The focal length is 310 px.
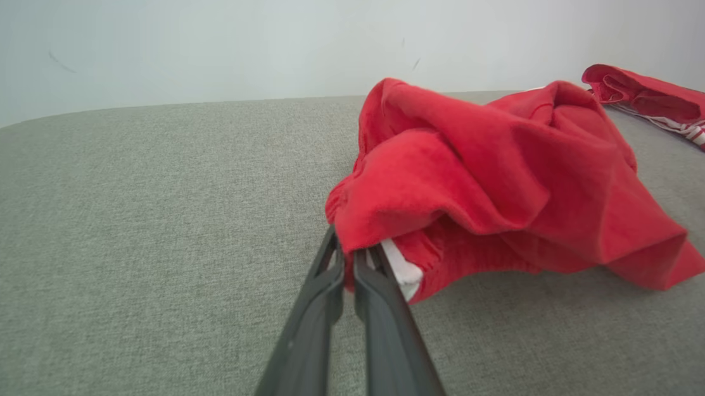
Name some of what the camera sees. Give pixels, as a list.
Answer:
- garment [510, 171]

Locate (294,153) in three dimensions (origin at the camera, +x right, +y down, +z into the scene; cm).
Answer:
(-5.0, -3.8, 26.4)

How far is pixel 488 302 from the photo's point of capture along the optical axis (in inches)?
6.59

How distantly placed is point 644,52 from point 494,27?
1.314ft

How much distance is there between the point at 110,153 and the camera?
253mm

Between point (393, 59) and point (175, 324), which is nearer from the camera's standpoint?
point (175, 324)

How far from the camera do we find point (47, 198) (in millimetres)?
204

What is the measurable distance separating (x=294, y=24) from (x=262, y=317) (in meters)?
0.48

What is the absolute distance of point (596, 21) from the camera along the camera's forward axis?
2.016 feet

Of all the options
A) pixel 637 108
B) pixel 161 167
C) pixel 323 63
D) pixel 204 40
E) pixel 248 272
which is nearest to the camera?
pixel 248 272

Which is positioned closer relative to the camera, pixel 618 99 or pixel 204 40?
pixel 618 99

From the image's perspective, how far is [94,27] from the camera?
1.396 ft

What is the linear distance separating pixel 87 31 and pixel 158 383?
528 mm

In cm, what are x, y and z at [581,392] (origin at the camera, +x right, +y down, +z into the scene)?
(10.8, 9.2, 13.5)

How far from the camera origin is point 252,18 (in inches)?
18.65

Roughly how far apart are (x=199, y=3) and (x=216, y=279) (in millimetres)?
456

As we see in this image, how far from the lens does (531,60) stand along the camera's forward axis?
628 mm

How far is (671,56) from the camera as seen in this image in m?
0.70
